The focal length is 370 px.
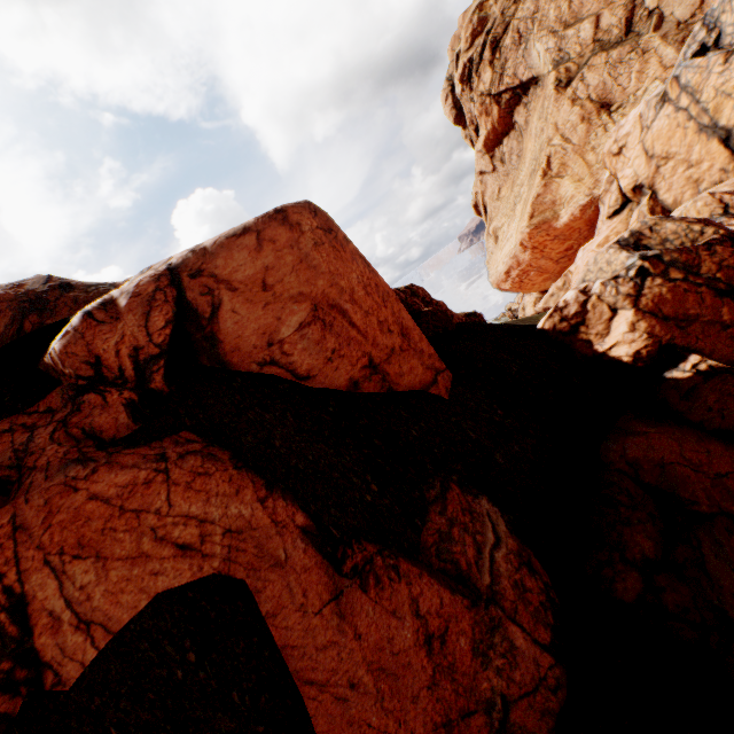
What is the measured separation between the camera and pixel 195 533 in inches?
193

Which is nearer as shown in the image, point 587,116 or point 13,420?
point 13,420

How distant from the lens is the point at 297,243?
7.07 metres

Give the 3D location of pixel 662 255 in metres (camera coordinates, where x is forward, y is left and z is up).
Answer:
(8.70, -7.00, 2.65)

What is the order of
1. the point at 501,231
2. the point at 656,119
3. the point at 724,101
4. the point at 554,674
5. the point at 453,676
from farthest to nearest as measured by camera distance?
the point at 501,231
the point at 656,119
the point at 724,101
the point at 554,674
the point at 453,676

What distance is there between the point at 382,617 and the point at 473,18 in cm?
4150

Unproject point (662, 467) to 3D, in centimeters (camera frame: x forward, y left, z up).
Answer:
(644, -518, -176)

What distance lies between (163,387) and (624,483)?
27.0 feet

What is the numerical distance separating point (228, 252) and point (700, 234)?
11152mm

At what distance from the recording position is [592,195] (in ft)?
76.7

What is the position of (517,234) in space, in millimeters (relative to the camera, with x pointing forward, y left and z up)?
(27703, -11384, 9999)

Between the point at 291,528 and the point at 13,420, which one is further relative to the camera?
the point at 13,420

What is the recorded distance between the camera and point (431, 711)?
423cm

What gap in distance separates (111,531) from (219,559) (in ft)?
4.63

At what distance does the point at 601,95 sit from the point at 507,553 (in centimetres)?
2872

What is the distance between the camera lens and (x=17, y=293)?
866 cm

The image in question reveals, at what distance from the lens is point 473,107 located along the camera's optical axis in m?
32.2

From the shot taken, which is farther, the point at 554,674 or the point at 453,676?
the point at 554,674

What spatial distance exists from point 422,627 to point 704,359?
7.53 meters

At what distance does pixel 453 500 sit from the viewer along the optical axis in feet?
19.3

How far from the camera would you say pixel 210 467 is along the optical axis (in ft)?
17.4

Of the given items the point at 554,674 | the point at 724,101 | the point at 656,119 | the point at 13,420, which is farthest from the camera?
the point at 656,119

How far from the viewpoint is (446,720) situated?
4.21 metres
